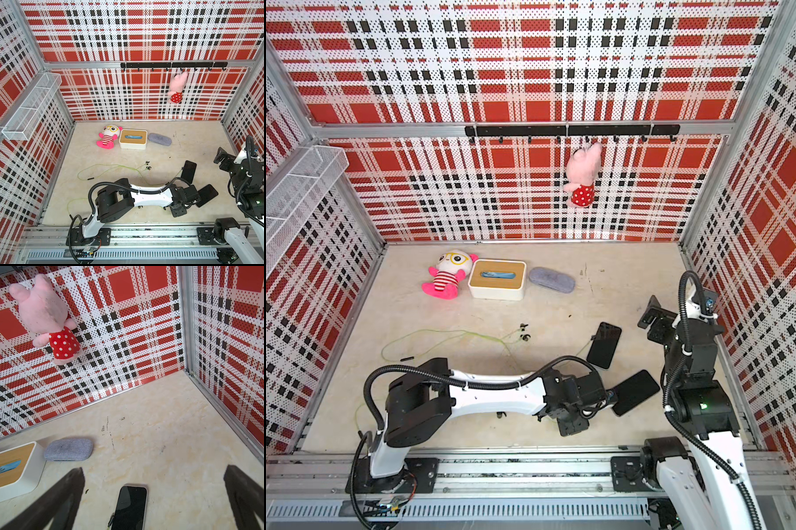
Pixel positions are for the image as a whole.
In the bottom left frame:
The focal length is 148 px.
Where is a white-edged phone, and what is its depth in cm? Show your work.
Position in the image: (132, 506)
Endpoints: (116, 506), (145, 511)
Apparent size = sqrt((145 - 116)**2 + (511 - 506)**2) = 29 px
Actual size ~ 7.0 cm
Depth = focal length * actual size / apparent size = 148 * 7.0 / 29 = 35.7 cm
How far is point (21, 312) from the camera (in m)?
0.360
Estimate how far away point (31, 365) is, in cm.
53.2
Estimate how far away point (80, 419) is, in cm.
59.4
